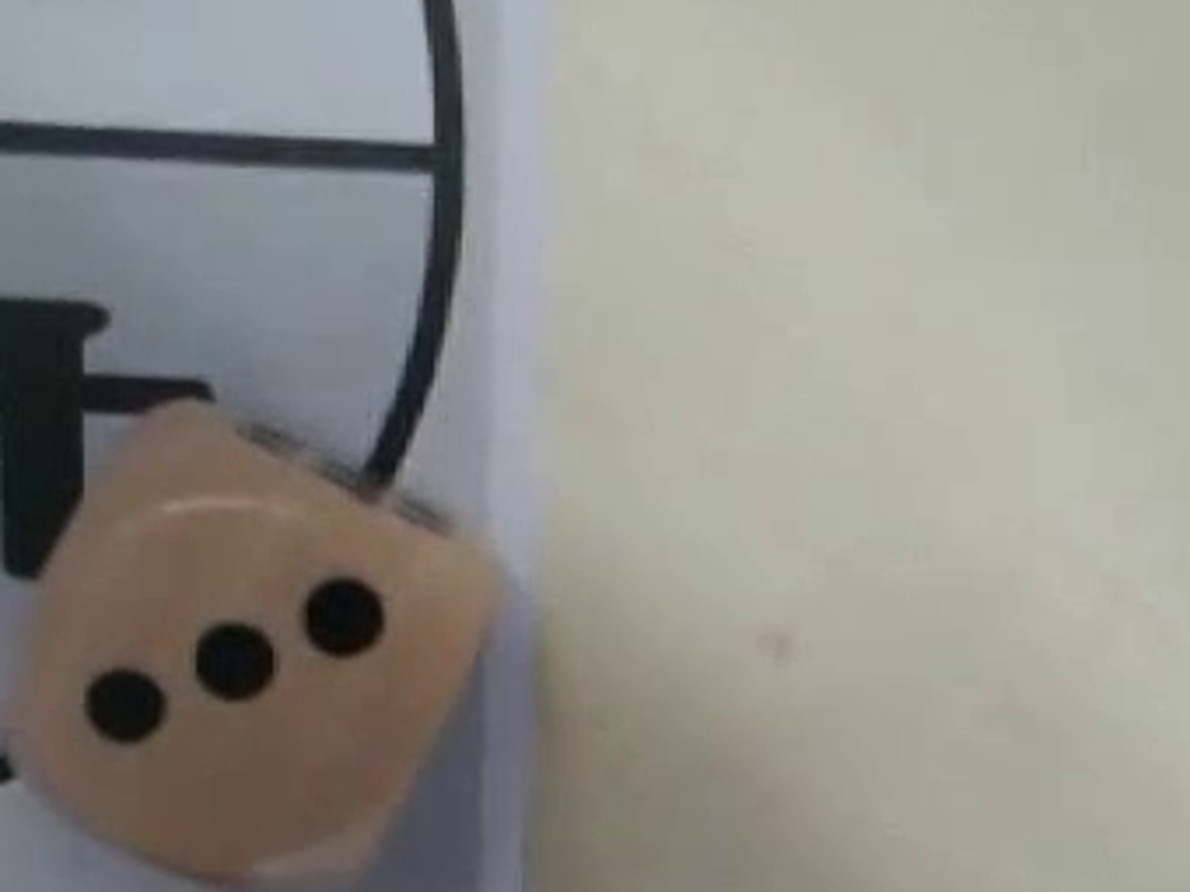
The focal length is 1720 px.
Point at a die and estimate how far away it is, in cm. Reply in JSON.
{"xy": [260, 634], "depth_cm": 12.2}
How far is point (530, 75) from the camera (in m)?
0.145
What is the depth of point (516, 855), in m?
0.158
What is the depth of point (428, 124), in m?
0.145
